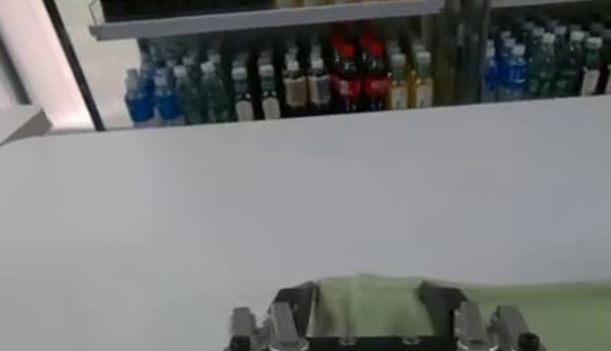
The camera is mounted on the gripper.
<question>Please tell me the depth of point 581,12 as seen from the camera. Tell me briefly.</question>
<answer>Close to 1.15 m.</answer>
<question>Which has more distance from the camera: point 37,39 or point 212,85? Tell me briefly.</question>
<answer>Point 37,39 is further away.</answer>
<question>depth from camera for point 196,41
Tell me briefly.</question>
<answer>1.18 m.</answer>
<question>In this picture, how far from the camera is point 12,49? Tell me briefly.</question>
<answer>Approximately 1.73 m.</answer>
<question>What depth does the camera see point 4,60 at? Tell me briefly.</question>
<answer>Depth: 1.70 m.</answer>
